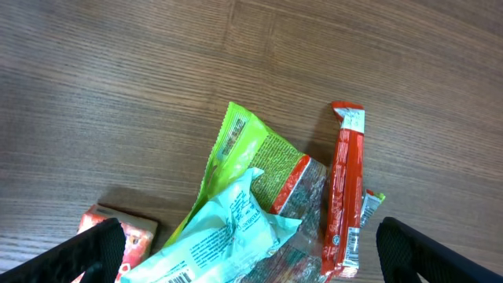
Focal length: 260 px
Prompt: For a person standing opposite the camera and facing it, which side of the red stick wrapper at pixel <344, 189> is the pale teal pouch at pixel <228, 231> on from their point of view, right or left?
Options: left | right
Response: right

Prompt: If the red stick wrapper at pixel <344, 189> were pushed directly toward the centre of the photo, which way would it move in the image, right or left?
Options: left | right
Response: left

